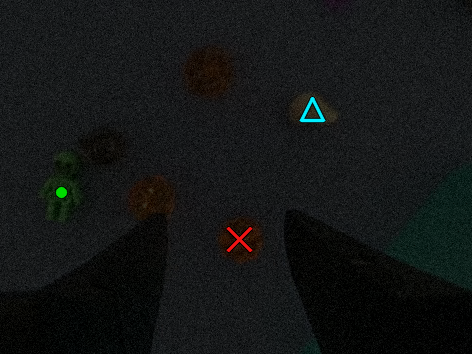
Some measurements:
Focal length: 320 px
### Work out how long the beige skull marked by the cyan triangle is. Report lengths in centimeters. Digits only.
2.3

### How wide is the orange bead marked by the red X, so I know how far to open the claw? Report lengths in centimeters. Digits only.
2.4

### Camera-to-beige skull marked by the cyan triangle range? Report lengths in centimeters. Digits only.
15.4

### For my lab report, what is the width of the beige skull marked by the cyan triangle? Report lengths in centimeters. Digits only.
1.6

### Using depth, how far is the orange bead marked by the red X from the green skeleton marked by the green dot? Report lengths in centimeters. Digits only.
9.1

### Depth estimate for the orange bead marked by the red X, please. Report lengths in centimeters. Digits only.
16.8

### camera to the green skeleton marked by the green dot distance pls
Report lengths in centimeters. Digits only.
15.0

